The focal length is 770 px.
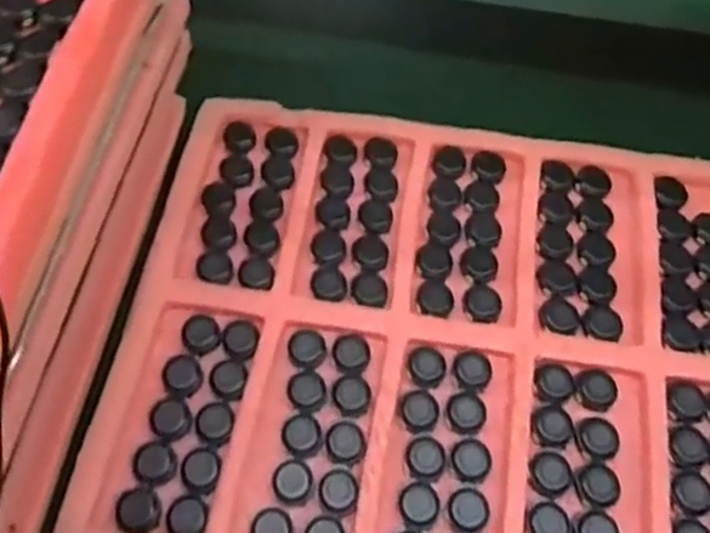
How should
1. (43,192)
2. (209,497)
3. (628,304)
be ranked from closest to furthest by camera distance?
(43,192)
(209,497)
(628,304)

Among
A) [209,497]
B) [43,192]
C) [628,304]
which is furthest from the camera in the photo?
[628,304]

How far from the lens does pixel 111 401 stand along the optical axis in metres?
0.582

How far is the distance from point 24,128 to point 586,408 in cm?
43.2

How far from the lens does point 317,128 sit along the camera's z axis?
676 mm

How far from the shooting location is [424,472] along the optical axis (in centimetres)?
56.6

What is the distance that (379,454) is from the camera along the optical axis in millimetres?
569

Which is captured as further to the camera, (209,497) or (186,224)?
(186,224)

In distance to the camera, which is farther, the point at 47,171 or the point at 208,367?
the point at 208,367

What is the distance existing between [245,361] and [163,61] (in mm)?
242

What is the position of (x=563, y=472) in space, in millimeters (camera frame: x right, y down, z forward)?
(145, 139, 567)

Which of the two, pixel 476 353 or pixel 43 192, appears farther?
pixel 476 353

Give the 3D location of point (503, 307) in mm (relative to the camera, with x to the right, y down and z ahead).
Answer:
(115, 29, 614)

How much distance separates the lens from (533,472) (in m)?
0.567

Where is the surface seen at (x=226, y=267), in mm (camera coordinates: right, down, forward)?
(-105, -2, 628)

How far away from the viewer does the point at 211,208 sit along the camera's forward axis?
650 mm

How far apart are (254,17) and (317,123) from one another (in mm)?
165

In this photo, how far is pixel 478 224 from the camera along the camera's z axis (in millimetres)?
645

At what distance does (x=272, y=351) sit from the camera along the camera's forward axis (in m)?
0.599

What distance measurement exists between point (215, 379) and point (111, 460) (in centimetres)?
8.8

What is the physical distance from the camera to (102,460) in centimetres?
56.5

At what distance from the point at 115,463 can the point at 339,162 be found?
0.291m

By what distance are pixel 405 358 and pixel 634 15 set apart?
1.974ft
